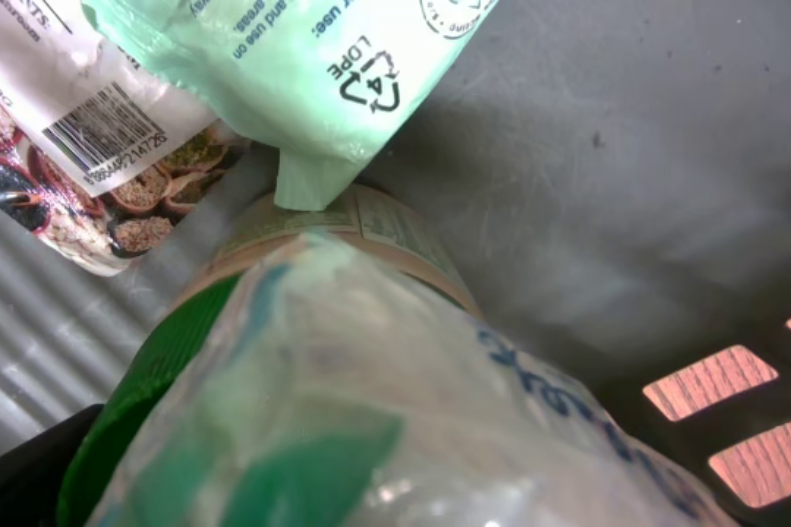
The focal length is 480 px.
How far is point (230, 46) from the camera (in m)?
0.07
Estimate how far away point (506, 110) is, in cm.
12.0
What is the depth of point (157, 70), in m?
0.08
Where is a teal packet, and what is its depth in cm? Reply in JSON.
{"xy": [315, 72], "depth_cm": 7.1}
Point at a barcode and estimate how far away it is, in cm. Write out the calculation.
Pixel: (107, 125)
Edge pixels: (82, 103), (118, 154)
Apparent size = √((118 - 82)² + (154 - 103)²) = 62 px
Real size ≈ 1.2 cm
Distance = focal length × real size / apparent size = 480 × 1.2 / 62 = 9.3 cm
